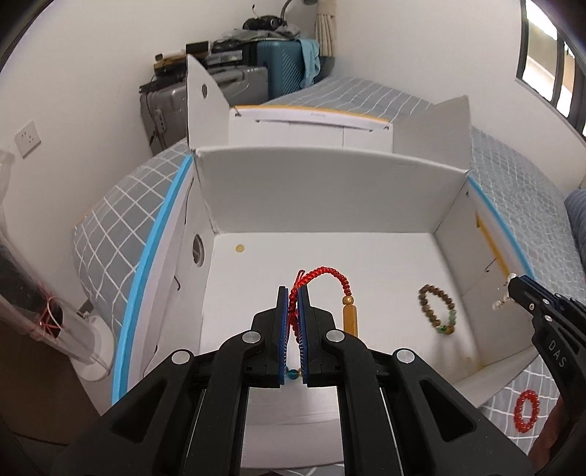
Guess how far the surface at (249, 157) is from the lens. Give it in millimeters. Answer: roughly 203mm
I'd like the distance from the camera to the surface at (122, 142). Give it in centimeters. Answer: roughly 59.0cm
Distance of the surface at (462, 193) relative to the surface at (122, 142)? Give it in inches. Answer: roughly 37.9in
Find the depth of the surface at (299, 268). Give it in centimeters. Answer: roughly 25.5cm
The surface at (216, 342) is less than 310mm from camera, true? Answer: yep
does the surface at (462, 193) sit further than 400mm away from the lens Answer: nope
